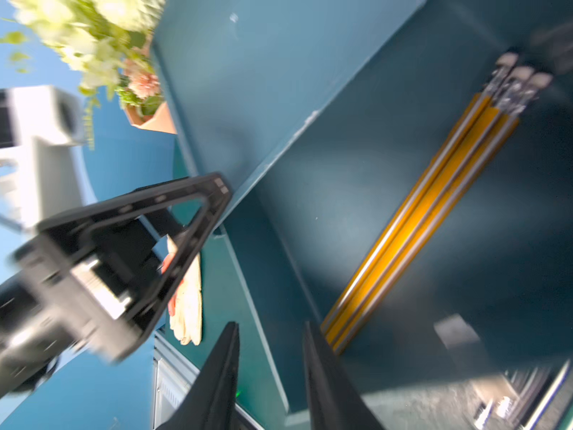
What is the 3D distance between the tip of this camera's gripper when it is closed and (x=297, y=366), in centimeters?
6.7

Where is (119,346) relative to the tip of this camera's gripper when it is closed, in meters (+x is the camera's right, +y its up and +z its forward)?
(-0.069, -0.005, 0.003)

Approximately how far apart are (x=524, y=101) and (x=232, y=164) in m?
0.152

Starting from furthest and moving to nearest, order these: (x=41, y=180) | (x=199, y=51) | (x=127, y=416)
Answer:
(x=127, y=416), (x=199, y=51), (x=41, y=180)

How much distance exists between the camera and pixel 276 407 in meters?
0.406

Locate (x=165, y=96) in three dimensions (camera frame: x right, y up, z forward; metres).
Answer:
(-0.107, 0.097, 0.200)

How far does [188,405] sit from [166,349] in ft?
2.289

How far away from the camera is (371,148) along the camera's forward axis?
167mm

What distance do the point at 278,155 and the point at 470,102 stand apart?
10.9 centimetres

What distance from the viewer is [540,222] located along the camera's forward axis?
0.128 metres

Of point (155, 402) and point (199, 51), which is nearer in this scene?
point (199, 51)

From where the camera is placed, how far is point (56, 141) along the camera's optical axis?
0.419 ft

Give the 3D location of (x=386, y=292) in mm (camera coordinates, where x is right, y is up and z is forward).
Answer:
(65, -47, 166)

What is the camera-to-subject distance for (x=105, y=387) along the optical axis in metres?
0.591

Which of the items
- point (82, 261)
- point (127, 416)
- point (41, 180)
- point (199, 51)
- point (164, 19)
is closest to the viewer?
point (82, 261)

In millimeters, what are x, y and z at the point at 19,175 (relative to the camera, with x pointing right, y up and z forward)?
(-144, 20, 117)

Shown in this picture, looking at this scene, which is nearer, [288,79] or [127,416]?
[288,79]

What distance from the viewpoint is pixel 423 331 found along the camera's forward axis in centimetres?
15.5

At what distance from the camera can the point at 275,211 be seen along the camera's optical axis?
213 mm

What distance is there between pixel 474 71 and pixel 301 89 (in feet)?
0.317

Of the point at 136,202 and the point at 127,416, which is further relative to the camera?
the point at 127,416

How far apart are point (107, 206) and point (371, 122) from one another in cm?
16.1

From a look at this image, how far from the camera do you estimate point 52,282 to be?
0.310 ft

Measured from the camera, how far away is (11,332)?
0.405 feet

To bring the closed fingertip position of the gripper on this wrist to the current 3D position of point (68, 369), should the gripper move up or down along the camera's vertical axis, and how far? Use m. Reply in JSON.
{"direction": "down", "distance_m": 0.286}

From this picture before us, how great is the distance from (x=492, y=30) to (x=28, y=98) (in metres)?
0.252

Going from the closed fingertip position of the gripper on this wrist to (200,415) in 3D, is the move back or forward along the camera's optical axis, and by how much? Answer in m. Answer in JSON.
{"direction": "back", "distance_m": 0.034}
